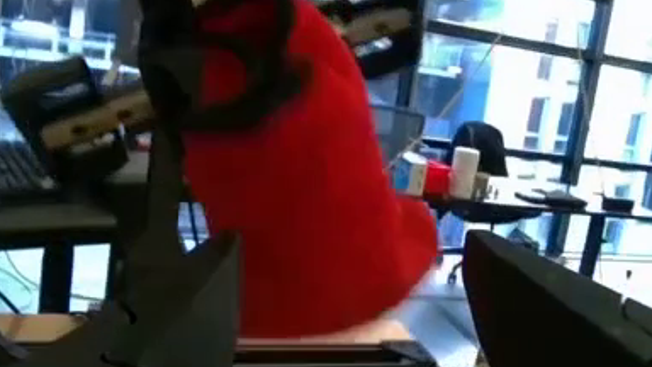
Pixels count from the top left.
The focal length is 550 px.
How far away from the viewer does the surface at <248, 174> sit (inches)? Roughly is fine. 7 in from the camera.
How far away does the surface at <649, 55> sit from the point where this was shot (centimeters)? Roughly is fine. Approximately 439 cm.
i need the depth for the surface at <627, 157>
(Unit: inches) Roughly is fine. I'd estimate 178 in.
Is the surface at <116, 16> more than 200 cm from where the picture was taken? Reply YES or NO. YES
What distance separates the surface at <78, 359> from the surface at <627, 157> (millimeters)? Just about 5116 mm.
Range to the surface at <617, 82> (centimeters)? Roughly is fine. I'd say 436 cm.
